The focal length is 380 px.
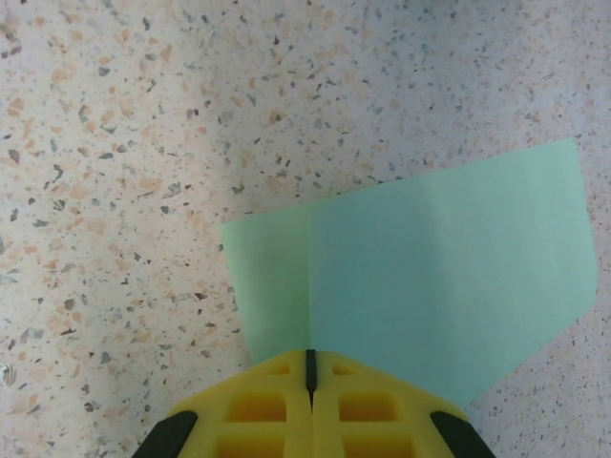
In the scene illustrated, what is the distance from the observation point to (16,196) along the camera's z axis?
3.36 inches

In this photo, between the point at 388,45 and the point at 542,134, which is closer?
the point at 388,45

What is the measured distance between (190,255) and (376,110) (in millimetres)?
81

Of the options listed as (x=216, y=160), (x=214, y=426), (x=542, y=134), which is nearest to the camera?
(x=214, y=426)

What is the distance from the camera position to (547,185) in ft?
0.605

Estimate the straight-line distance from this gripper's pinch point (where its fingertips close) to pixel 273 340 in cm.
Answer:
2.8

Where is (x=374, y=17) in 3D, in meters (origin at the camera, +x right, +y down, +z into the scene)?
(0.024, -0.076, 0.130)

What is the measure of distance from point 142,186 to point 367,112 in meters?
0.078

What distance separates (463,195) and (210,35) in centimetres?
11.3

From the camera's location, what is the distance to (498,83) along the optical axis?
16.3 cm

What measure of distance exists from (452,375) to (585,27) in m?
0.191

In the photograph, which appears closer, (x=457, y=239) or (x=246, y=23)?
(x=246, y=23)

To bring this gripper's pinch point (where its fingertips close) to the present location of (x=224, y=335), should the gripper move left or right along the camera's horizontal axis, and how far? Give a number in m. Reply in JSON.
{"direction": "left", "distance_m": 0.026}

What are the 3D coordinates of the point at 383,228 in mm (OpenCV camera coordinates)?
(28, -2, 137)

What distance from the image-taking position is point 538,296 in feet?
0.609

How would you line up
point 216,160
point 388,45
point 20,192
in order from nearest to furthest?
point 20,192 < point 216,160 < point 388,45

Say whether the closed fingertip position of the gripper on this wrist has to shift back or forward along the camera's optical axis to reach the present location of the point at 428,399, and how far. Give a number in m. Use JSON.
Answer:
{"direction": "back", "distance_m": 0.027}

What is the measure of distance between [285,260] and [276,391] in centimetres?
5.3

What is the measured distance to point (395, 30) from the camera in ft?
0.442

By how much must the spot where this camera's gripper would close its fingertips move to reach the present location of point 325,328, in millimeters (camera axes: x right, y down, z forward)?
(5, -2, 34)

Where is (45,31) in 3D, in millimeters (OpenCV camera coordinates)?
(-61, -47, 86)

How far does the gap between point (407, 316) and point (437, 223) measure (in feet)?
0.127

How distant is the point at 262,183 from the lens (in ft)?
0.372

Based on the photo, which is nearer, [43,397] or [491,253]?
[43,397]

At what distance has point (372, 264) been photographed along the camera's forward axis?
0.444 feet

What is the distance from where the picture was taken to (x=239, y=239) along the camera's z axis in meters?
0.111

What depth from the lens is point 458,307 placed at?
158mm
